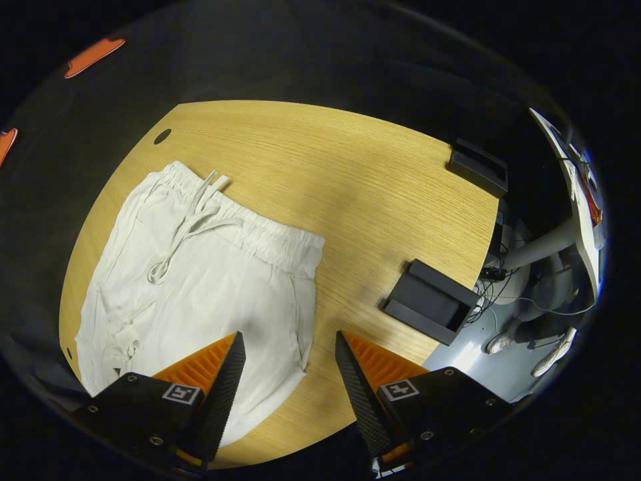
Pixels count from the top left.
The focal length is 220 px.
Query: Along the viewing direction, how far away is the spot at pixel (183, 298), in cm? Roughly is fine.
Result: 17 centimetres
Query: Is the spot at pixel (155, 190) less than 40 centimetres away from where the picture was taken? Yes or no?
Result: Yes
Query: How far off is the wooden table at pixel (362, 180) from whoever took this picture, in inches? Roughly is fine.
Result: 8 inches
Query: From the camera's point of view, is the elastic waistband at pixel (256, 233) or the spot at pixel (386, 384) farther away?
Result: The elastic waistband at pixel (256, 233)
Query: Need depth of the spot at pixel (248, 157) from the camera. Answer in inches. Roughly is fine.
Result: 10 inches
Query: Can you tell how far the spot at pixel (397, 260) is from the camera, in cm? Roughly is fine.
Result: 18 centimetres
